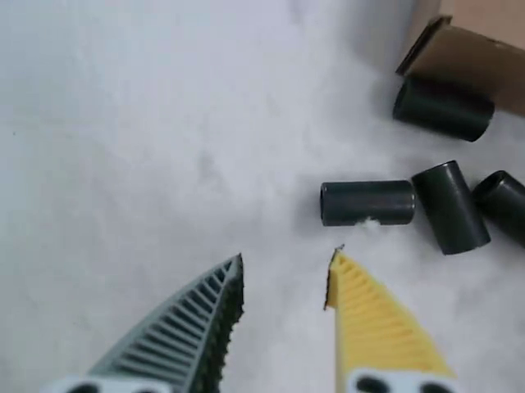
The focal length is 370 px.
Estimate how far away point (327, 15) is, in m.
0.17
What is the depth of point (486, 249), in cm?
15.3
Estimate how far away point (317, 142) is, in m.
0.16
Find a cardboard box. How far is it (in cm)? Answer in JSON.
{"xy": [467, 57], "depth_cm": 13.3}
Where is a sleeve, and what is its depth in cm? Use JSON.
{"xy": [367, 203], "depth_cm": 14.2}
